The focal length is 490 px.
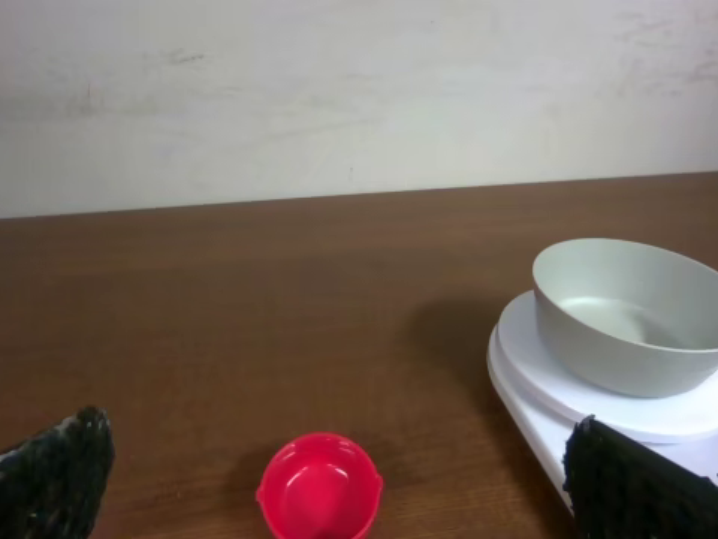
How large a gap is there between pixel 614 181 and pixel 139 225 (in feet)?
2.056

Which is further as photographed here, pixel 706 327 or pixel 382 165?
pixel 382 165

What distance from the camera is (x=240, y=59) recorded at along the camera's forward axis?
0.535 m

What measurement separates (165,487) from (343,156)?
1.450 feet

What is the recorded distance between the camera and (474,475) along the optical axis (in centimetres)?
27.8

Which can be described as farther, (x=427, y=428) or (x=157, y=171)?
(x=157, y=171)

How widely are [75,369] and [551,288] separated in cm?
34.3

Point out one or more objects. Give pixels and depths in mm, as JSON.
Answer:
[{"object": "white bowl", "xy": [646, 318], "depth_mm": 331}, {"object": "white scale", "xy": [524, 381], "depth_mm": 298}, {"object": "red scoop", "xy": [316, 484], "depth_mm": 252}]

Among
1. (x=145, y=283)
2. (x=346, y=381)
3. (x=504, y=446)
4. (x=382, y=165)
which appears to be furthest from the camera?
(x=382, y=165)

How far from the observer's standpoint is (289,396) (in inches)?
12.91

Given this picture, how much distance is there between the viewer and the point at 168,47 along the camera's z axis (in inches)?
20.31

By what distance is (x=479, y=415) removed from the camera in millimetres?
316

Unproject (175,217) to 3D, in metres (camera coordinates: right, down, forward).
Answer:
(-0.218, -0.061, 0.572)

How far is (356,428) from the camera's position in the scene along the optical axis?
0.305 m

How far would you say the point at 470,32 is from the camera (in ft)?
1.856

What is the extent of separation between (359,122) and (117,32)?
27.9cm

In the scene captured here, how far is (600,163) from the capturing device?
682mm

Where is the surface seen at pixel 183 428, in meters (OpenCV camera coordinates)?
(-0.111, 0.100, 0.302)
